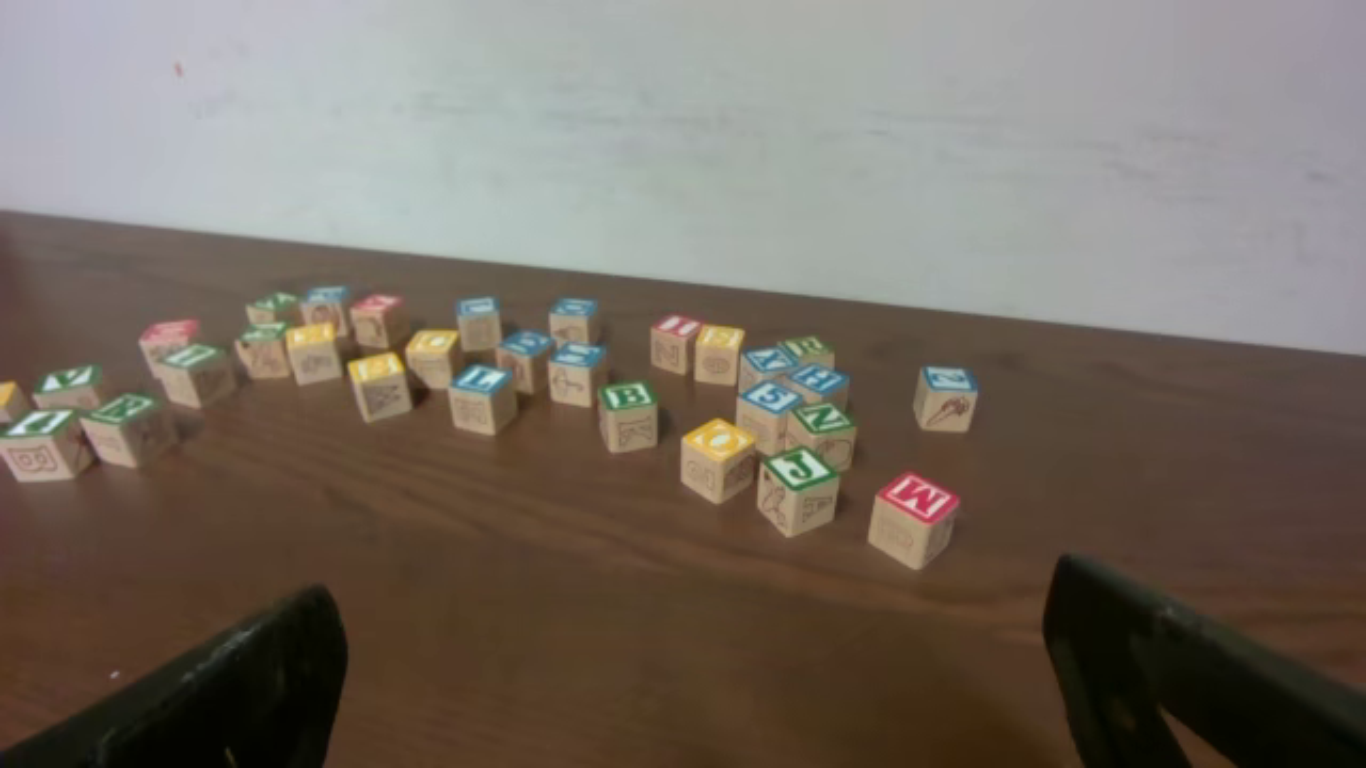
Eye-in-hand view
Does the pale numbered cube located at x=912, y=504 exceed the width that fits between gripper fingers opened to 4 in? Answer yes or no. No.
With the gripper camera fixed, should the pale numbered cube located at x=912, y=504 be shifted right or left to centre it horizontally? Left.
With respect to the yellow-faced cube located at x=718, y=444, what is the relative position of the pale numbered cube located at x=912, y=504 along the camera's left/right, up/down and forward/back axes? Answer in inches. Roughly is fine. Right: 4 in; down: 1 in; back: 2 in.
